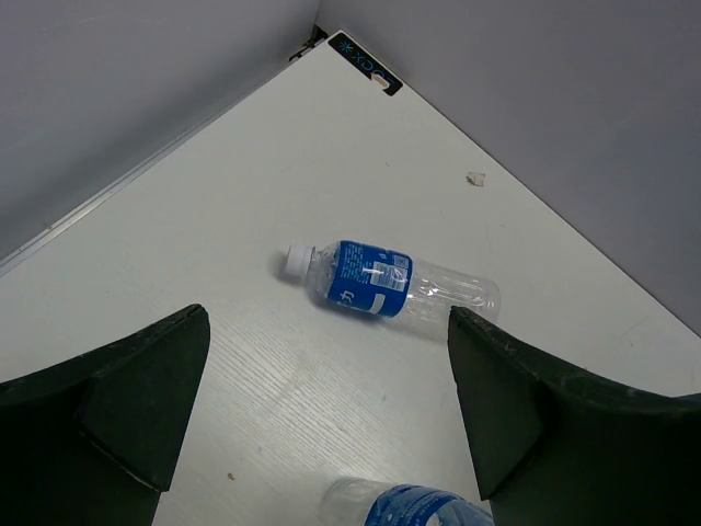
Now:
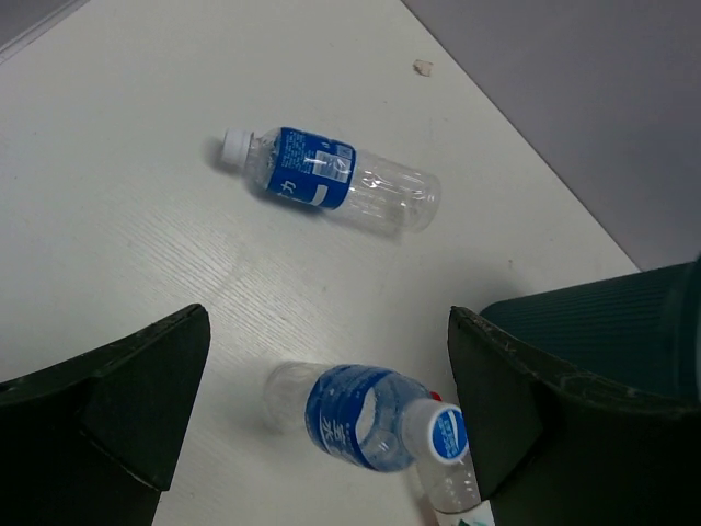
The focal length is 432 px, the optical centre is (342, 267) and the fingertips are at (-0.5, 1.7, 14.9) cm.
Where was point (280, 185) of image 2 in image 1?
[339, 295]
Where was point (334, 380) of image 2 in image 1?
[393, 503]
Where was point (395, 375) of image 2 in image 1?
[460, 501]
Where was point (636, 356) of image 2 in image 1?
out of view
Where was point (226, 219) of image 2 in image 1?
[287, 327]
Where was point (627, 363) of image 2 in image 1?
out of view
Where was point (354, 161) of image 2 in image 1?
[410, 270]
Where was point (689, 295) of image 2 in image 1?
out of view
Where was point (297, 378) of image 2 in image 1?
[355, 497]
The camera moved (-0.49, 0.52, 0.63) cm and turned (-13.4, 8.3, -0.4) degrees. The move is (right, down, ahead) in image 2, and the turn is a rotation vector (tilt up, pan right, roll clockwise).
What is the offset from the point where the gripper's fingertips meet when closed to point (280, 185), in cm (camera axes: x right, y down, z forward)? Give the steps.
Same point in image 1: (339, 295)
Lens distortion: small
Corrected for the turn = (339, 295) rotated by (13.4, -8.3, 0.4) degrees = (275, 193)
Disparity in y = 193 - 185 = 8 px, too small to triangulate
Estimated depth ≈ 37.8 cm
Right of the camera = (x - centre x) × depth / focal length = (280 - 342) × 37.8 / 432 = -5.4 cm
Down from the camera = (y - centre y) × depth / focal length = (185 - 267) × 37.8 / 432 = -7.2 cm
From the fingertips = (right, down, depth) - fingertips = (-5.4, -7.2, 37.8) - (-0.5, 1.7, 14.9) = (-4.9, -8.9, 22.9) cm
Between the fingers? no
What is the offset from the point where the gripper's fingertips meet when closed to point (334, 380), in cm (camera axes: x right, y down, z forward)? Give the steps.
Same point in image 1: (393, 503)
Lens distortion: small
Corrected for the turn = (393, 503) rotated by (13.4, -8.3, 0.4) degrees = (327, 384)
Disparity in x = 327 - 334 = -7 px, too small to triangulate
Estimated depth ≈ 28.4 cm
Right of the camera = (x - centre x) × depth / focal length = (334 - 342) × 28.4 / 432 = -0.5 cm
Down from the camera = (y - centre y) × depth / focal length = (380 - 267) × 28.4 / 432 = 7.4 cm
From the fingertips = (right, down, depth) - fingertips = (-0.5, 7.4, 28.4) - (-0.5, 1.7, 14.9) = (0.0, 5.7, 13.5) cm
Between the fingers? no
